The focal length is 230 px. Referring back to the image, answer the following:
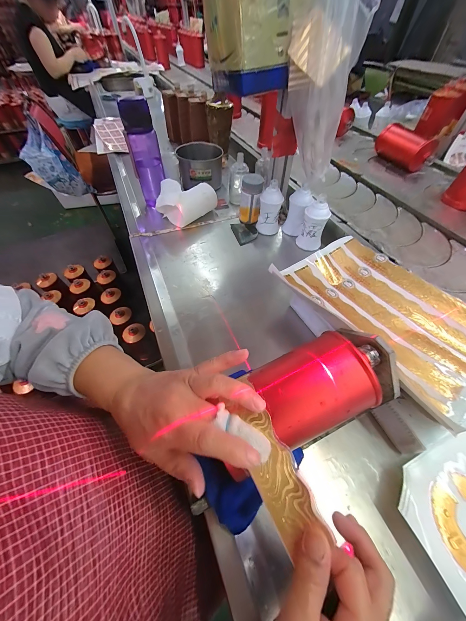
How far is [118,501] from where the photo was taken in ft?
0.686

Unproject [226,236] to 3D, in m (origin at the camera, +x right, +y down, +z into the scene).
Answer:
(-0.018, -0.193, 0.592)

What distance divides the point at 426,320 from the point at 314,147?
36.1 cm

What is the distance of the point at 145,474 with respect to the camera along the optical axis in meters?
0.251

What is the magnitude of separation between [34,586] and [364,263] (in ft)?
1.793

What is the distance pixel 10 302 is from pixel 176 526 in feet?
1.046

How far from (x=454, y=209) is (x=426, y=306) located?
451 millimetres

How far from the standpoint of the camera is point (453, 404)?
278mm

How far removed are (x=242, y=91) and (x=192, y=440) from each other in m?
0.497

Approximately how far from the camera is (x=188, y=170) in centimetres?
64.5

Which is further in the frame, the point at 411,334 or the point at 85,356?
the point at 411,334

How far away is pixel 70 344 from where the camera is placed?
242 millimetres

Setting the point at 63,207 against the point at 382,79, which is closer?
the point at 382,79

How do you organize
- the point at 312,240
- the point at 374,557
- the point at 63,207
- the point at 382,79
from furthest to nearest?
the point at 63,207, the point at 382,79, the point at 312,240, the point at 374,557

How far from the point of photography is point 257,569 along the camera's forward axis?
11.00 inches

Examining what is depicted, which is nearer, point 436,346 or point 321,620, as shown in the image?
point 321,620

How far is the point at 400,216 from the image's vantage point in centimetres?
57.8

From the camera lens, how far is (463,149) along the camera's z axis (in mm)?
760

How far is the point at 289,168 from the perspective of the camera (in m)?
0.559

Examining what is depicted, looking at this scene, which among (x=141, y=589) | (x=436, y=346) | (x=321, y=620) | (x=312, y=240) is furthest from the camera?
(x=312, y=240)

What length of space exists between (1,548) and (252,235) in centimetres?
57.4

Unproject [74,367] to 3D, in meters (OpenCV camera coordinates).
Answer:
(-0.168, 0.061, 0.240)

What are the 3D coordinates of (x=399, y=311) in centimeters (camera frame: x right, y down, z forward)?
(28.4, 0.1, 38.6)
